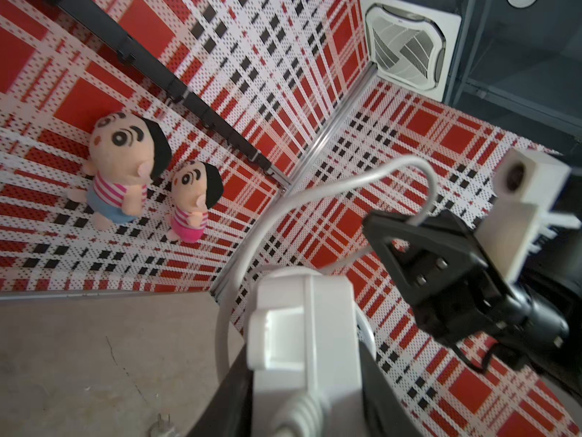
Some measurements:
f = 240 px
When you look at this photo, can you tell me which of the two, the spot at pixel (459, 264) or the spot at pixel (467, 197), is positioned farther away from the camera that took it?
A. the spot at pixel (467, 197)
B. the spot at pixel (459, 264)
A
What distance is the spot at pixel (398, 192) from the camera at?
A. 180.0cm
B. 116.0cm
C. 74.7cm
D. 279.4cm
C
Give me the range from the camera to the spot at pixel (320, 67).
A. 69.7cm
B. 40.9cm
A
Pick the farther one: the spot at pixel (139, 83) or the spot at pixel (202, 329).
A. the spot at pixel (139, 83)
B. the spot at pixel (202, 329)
B
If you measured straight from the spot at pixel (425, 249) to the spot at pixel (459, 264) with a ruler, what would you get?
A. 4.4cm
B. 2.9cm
B
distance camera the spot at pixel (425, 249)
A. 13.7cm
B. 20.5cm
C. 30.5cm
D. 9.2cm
B
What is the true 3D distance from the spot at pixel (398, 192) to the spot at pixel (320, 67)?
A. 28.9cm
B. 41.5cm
B
